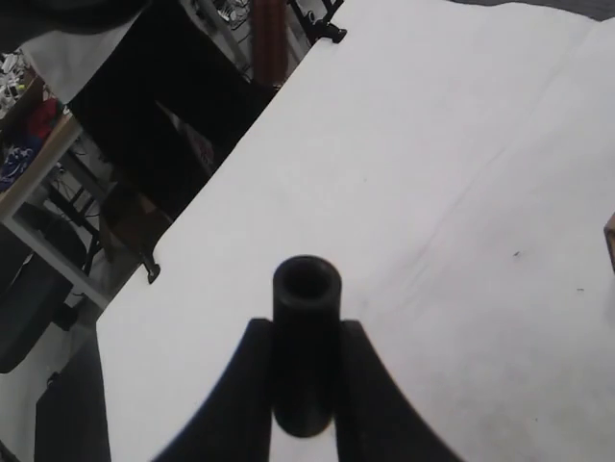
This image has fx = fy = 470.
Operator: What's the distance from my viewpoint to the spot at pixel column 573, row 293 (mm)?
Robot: 284 millimeters.
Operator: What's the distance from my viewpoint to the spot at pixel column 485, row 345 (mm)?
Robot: 296 millimeters.
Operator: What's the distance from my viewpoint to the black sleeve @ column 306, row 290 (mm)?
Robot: 109 millimeters.
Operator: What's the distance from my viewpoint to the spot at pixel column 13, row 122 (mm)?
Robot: 1117 millimeters.
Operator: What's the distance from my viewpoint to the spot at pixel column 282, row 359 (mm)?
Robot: 106 millimeters.
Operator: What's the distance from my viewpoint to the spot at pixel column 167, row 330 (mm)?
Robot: 510 millimeters.
